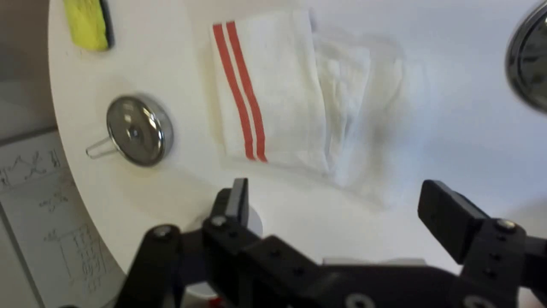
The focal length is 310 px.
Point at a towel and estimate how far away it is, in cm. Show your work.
Location: (270, 95)
Edges: (219, 103), (321, 90)
Apparent size = sqrt((321 - 219)^2 + (103 - 90)^2) = 103 px
Real size ≈ 11.2 cm
Depth = focal length * real size / apparent size = 310 * 11.2 / 103 = 33.7 cm
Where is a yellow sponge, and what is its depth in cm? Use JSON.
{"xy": [90, 16], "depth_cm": 37.8}
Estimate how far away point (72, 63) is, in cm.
44.4
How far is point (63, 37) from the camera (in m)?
0.433
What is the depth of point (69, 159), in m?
0.533
